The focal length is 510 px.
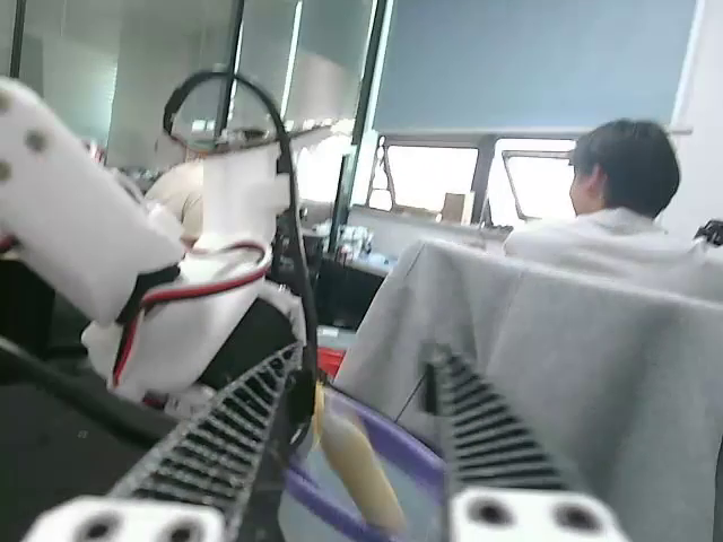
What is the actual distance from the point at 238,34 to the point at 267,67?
0.222 metres

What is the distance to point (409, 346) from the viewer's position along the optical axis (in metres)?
0.682

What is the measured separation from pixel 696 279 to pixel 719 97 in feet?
5.226

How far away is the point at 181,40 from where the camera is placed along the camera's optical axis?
8.445 ft

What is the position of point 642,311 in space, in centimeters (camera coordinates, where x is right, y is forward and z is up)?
(29.9, 53.6, -4.8)

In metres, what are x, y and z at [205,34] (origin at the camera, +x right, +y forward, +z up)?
(-0.767, 2.640, 1.180)

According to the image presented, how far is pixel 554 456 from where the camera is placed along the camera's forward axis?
3.46 inches

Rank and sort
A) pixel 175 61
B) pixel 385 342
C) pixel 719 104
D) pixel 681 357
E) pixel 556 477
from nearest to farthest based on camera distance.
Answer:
pixel 556 477, pixel 681 357, pixel 385 342, pixel 719 104, pixel 175 61

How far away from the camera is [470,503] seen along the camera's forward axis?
0.077 meters

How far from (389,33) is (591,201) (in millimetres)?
2387

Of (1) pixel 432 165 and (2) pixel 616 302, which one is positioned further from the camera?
(1) pixel 432 165

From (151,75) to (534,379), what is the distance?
2502 millimetres

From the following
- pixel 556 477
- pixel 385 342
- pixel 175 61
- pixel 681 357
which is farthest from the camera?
pixel 175 61

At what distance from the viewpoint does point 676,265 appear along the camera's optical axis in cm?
69.4

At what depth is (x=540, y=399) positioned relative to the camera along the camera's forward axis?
1.884 feet

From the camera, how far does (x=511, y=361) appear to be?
0.597m

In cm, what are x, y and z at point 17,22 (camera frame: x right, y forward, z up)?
(-140.3, 212.3, 101.0)

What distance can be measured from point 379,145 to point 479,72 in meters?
0.636

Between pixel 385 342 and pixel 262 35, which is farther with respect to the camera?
pixel 262 35

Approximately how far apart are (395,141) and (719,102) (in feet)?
4.725

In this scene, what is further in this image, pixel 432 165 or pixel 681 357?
pixel 432 165

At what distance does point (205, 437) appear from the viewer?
0.310 feet

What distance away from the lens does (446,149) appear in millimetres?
2577
